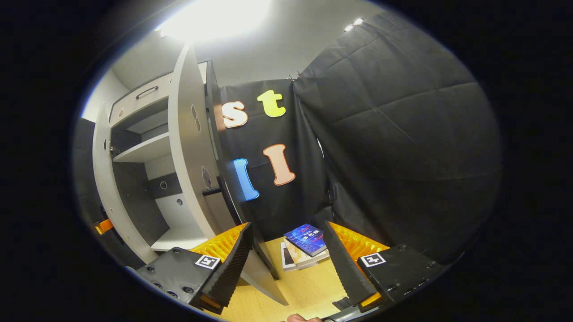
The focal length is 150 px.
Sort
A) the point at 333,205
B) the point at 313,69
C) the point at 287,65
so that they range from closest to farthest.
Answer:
1. the point at 313,69
2. the point at 333,205
3. the point at 287,65

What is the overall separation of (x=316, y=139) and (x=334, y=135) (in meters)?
0.21

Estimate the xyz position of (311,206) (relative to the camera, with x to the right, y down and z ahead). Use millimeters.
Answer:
(191, 379, 1080)

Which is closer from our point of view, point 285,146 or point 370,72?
point 370,72

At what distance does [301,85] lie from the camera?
100.8 cm

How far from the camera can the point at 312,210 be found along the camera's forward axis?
42.70 inches

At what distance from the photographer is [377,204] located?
2.224 feet

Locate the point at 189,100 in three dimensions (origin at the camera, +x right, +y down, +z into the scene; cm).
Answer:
(-17.0, -12.5, 18.0)

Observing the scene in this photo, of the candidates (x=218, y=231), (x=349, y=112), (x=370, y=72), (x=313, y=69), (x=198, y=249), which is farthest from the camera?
(x=313, y=69)

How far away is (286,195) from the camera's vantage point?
40.74 inches

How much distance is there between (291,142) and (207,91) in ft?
2.57

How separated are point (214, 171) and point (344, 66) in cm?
81.6

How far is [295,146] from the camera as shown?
108.5 centimetres

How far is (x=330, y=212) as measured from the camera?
1033 millimetres

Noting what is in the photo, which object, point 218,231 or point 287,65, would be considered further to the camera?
point 287,65

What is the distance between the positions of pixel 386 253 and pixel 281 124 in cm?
108.4

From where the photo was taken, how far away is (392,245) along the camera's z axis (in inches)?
23.03

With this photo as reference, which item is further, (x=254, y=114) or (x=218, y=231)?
(x=254, y=114)

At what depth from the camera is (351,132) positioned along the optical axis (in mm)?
693

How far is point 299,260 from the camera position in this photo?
0.53 metres

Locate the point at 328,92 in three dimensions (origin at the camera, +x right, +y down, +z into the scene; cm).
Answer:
(24.8, -49.9, 74.8)

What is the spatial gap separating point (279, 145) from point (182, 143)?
2.969 feet

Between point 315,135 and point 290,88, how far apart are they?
560 mm
